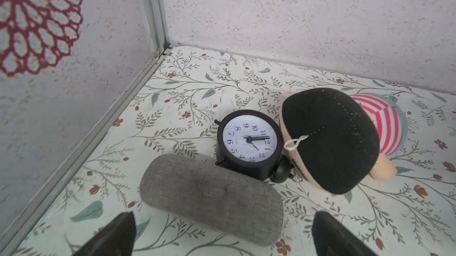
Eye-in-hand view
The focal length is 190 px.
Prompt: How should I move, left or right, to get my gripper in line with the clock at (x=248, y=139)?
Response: Right

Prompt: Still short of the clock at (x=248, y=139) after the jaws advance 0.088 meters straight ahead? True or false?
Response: True

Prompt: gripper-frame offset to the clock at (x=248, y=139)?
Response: 0.025 meters right, 0.056 meters down, 0.148 meters forward

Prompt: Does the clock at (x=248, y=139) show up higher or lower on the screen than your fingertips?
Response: Higher

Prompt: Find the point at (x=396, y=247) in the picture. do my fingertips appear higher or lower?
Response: Higher

